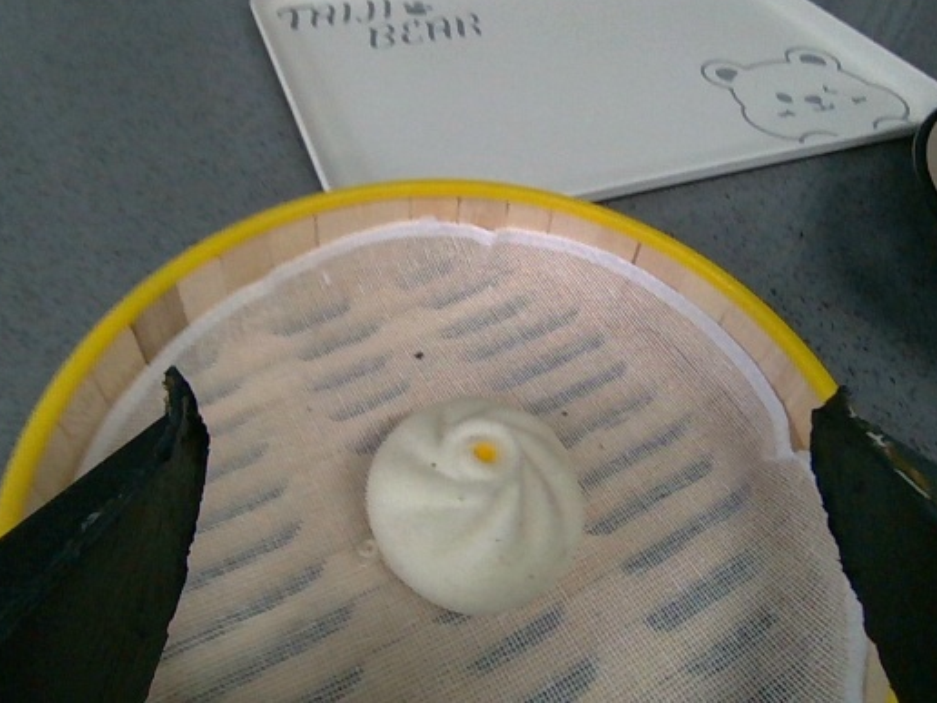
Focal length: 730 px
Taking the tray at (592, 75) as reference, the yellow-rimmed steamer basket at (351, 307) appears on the left side in the photo.
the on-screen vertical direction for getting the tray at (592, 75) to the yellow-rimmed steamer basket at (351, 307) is down
